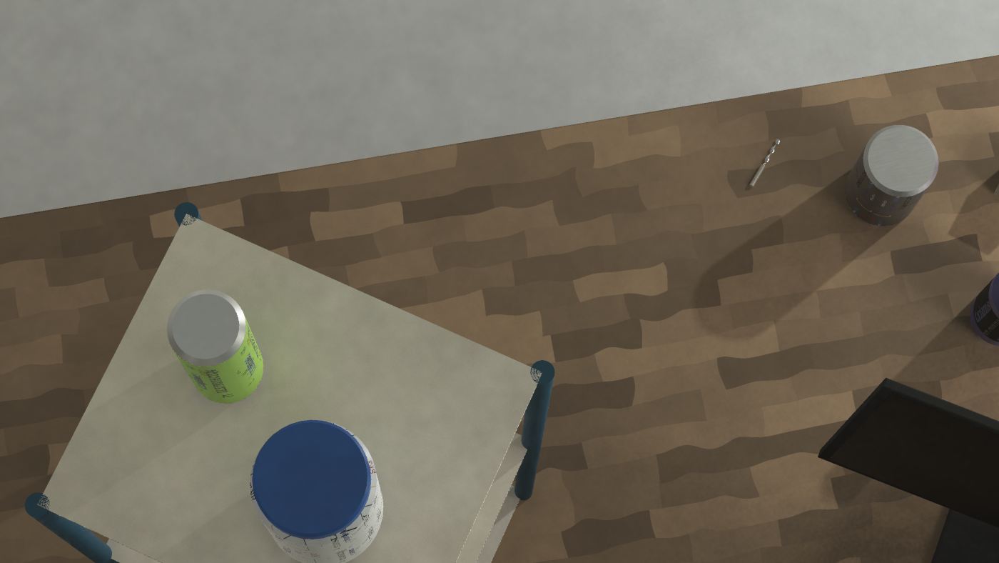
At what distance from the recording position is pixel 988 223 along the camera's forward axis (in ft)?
7.066

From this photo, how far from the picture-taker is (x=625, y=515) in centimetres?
207.2

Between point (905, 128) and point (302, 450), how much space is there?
898 mm

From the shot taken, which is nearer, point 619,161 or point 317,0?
point 619,161

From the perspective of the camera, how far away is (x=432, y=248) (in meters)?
2.138

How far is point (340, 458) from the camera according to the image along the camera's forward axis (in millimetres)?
1383

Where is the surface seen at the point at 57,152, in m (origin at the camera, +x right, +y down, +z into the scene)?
(-0.626, -0.182, 2.977)

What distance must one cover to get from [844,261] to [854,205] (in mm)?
58

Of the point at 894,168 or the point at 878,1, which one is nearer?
the point at 894,168

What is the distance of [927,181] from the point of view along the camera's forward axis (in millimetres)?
2049

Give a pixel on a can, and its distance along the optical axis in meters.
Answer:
[215,346], 1.406 meters

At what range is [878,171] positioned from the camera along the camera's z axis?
2.051m

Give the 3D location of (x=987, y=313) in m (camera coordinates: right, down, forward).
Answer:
(0.480, 0.031, 2.067)

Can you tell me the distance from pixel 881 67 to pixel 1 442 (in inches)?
58.41

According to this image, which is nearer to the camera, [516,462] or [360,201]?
[516,462]

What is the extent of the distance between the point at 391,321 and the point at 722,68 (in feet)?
5.130

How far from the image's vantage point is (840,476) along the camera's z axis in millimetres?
2085

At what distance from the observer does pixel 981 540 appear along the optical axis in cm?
206.1
